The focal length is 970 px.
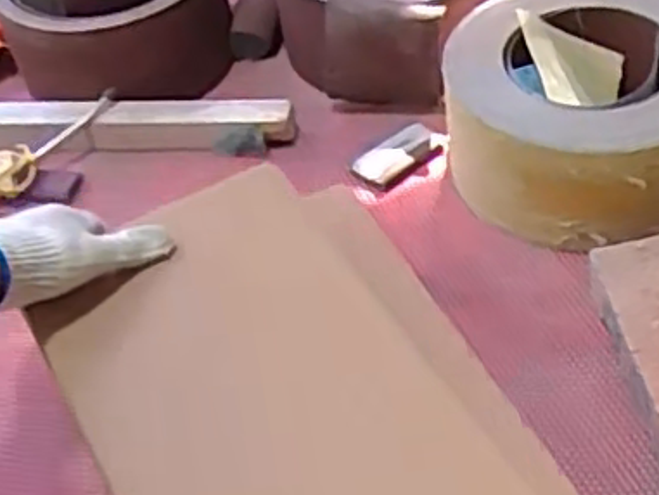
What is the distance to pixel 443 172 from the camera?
0.898m

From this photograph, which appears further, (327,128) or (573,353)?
(327,128)

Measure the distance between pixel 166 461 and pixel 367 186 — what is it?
1.163 ft

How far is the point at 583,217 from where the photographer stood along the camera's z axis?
763 millimetres

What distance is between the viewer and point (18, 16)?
92.8 cm

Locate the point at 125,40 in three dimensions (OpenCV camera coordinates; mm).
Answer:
(-194, -199, 965)

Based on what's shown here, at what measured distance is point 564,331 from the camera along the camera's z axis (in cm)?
74.0

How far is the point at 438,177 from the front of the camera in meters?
0.891

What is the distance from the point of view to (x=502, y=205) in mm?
807

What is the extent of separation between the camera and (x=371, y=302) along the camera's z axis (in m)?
0.666

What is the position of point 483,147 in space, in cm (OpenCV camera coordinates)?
(12.7, -8.2, 79.0)

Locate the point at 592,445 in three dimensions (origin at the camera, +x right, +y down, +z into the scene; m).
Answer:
(0.188, 0.142, 0.675)

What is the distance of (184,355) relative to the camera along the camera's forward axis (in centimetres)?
66.2

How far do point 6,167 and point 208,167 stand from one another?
0.587ft

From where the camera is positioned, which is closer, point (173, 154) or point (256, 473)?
point (256, 473)

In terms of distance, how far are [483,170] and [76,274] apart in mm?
336

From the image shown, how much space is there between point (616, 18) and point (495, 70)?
0.137 metres

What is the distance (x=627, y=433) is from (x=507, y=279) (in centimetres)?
17.0

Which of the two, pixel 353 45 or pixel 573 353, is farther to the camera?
pixel 353 45

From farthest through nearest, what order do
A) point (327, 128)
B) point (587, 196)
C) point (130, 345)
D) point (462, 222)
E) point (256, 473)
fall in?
point (327, 128) > point (462, 222) > point (587, 196) > point (130, 345) > point (256, 473)

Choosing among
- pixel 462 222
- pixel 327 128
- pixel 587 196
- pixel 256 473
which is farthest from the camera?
pixel 327 128

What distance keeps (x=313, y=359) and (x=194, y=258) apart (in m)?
0.129

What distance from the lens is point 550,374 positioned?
720mm
